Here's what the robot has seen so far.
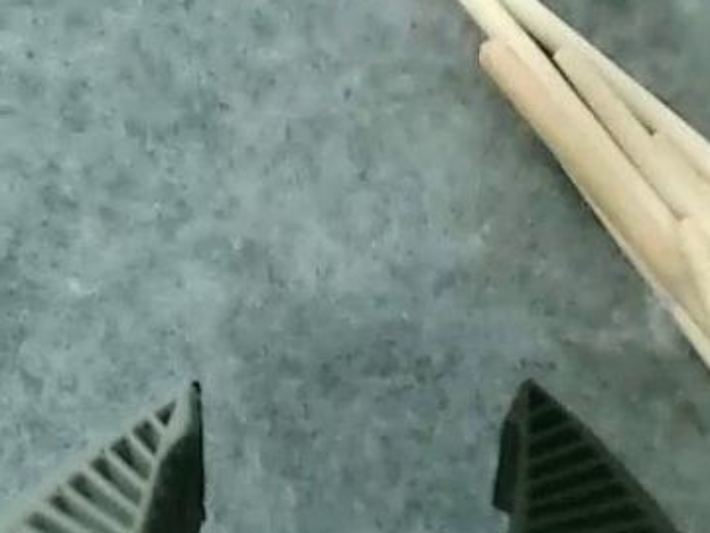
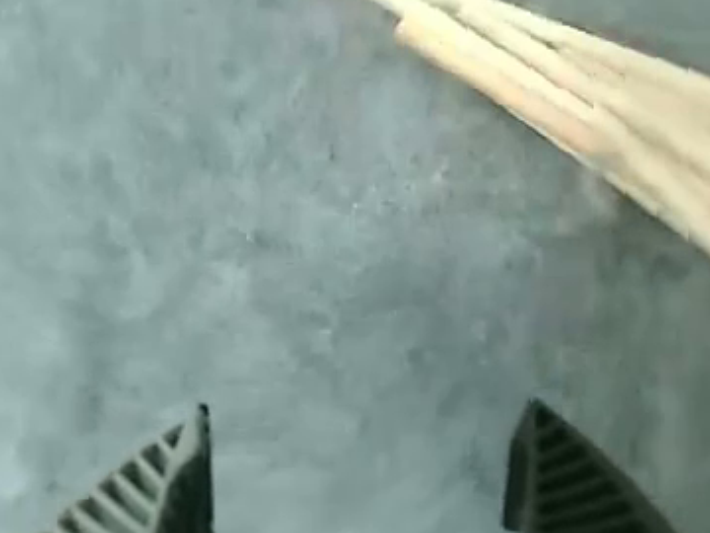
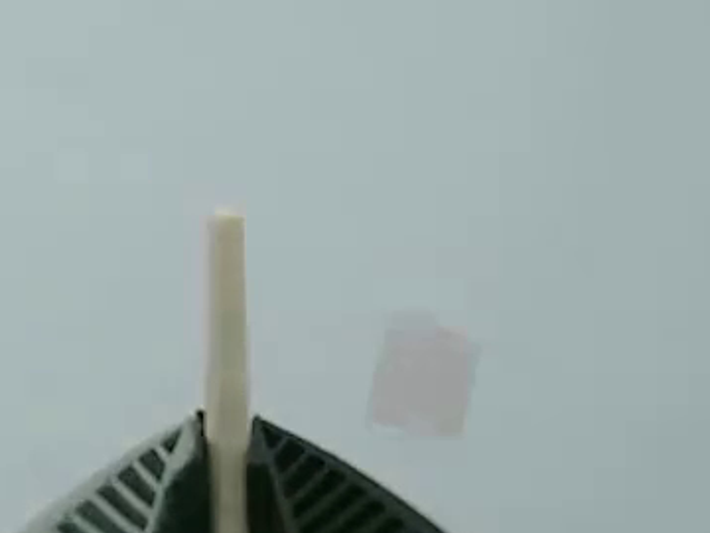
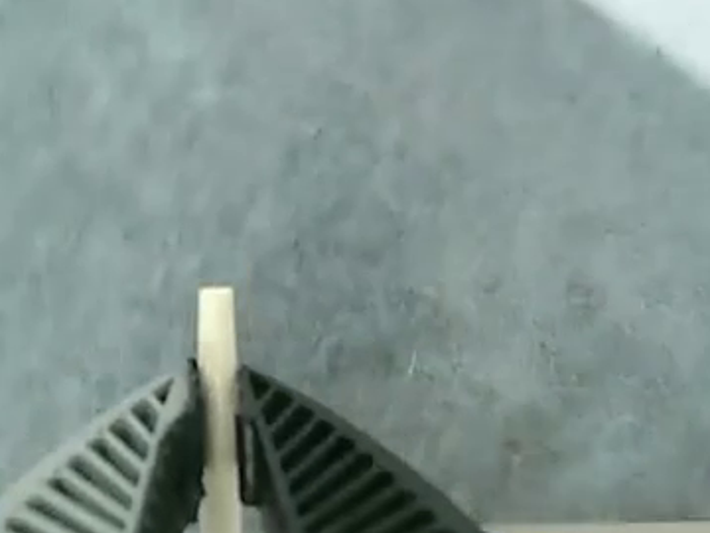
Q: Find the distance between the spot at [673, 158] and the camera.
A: 14.1 inches
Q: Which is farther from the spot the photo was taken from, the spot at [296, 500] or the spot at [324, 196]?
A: The spot at [324, 196]
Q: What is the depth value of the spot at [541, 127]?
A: 13.3 inches
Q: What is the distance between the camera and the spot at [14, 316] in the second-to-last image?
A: 15.4 inches
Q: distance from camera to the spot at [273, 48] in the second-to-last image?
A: 16.1 inches
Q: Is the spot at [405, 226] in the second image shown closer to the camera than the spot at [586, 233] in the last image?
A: Yes
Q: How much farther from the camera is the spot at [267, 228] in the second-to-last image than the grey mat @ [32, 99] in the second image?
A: 8.6 inches
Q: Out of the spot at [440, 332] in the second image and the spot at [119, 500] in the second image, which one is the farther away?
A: The spot at [440, 332] in the second image
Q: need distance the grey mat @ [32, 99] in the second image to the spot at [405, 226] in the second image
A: 3.5 inches
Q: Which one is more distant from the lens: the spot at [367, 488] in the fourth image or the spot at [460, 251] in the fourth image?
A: The spot at [460, 251] in the fourth image
